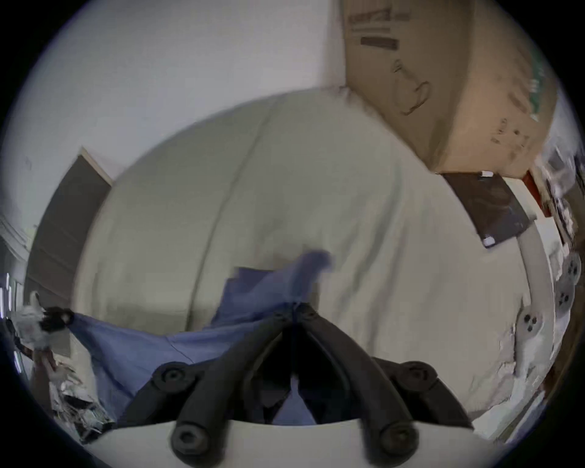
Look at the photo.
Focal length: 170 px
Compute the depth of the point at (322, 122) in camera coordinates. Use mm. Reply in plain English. In camera coordinates, the point at (322, 122) has a depth of 365 mm.
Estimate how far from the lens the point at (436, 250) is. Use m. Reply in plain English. Measured from the camera, the point at (436, 250) is 0.18 m away.
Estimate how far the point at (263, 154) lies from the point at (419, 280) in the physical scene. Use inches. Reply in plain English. The real-world distance between the point at (419, 280) and the point at (263, 154) is approximately 14 in.
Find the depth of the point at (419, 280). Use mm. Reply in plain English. The estimated depth of the point at (419, 280) from the camera is 166 mm.
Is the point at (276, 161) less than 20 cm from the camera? No
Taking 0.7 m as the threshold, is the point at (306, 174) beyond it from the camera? No
